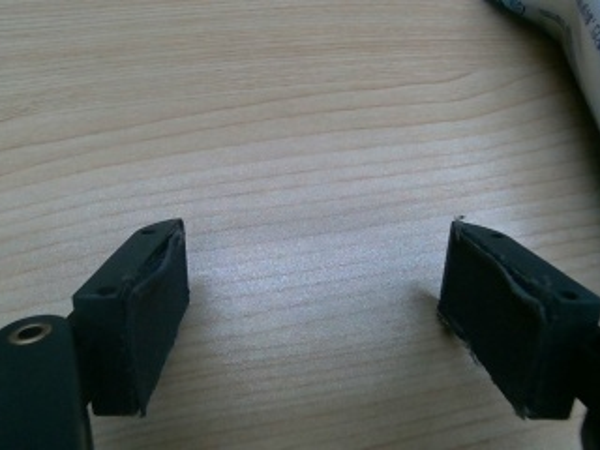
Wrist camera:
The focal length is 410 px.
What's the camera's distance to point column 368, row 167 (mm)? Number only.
128
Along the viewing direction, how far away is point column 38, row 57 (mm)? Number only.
147
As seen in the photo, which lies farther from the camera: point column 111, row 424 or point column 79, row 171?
point column 79, row 171
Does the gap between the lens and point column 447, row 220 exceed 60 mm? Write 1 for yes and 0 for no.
1
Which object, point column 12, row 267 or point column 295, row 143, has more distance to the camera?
point column 295, row 143
